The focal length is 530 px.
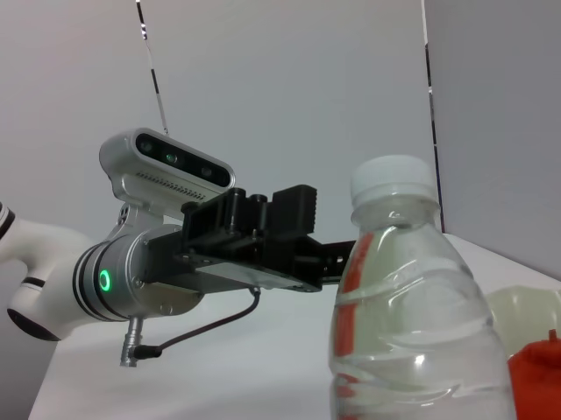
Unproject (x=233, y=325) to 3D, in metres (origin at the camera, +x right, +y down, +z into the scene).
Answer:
(-0.066, 0.144, 0.664)

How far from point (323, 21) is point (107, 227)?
1.441 ft

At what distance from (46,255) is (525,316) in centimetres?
41.0

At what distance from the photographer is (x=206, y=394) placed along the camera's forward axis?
1.714 feet

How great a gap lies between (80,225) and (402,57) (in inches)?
21.37

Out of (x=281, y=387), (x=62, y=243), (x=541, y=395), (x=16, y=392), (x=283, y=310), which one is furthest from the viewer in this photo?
(x=16, y=392)

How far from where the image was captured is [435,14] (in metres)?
0.782

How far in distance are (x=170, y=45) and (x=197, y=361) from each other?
43.4 cm

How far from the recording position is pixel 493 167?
0.724 m

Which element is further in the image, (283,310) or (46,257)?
(283,310)

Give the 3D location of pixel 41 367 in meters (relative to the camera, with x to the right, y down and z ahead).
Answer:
(-0.354, 0.227, 0.775)

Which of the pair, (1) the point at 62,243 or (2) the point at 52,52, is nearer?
(1) the point at 62,243

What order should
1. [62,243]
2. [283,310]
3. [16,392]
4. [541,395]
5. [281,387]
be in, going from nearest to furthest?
1. [541,395]
2. [62,243]
3. [281,387]
4. [283,310]
5. [16,392]

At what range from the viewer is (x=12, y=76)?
0.711 m

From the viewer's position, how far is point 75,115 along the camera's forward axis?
74.0 cm

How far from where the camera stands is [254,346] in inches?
23.78

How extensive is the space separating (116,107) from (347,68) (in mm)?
343

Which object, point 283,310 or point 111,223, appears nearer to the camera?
point 283,310

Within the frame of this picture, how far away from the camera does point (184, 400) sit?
51.8 centimetres

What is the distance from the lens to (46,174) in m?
0.748

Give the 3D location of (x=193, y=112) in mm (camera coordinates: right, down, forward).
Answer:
(-135, -144, 774)

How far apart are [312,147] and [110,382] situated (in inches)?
17.28

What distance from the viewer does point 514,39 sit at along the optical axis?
2.085 feet
